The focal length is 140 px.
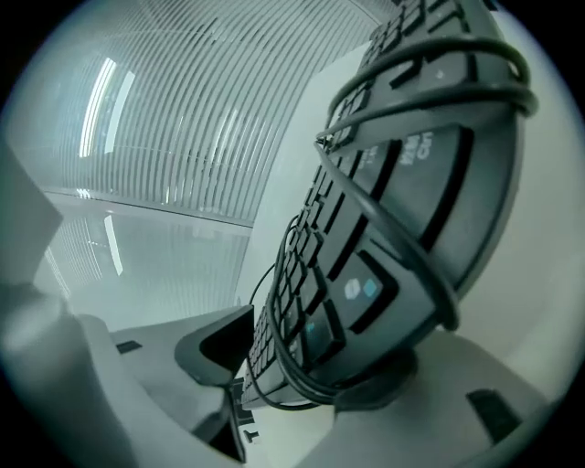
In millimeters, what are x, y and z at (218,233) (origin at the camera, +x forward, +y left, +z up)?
(405, 234, 4)

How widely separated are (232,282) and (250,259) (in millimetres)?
222

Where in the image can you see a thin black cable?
[366, 196]

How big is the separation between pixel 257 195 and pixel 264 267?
22.8cm

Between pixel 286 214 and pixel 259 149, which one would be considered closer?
pixel 286 214

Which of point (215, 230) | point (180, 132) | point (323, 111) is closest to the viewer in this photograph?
point (323, 111)

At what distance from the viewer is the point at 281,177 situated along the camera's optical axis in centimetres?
27.1

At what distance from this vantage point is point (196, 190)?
32.5cm

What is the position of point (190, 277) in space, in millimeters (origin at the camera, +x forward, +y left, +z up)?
(430, 379, -157)

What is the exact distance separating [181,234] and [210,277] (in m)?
0.20

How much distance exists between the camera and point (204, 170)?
310mm

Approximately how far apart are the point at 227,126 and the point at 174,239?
0.36 m

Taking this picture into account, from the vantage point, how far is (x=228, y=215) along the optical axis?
39.5cm

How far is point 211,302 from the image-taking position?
517 mm

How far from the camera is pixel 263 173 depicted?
1.231 ft

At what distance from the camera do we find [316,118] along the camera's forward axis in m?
0.18

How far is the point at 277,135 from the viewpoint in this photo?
1.094 feet

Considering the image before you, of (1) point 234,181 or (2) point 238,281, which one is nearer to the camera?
(1) point 234,181
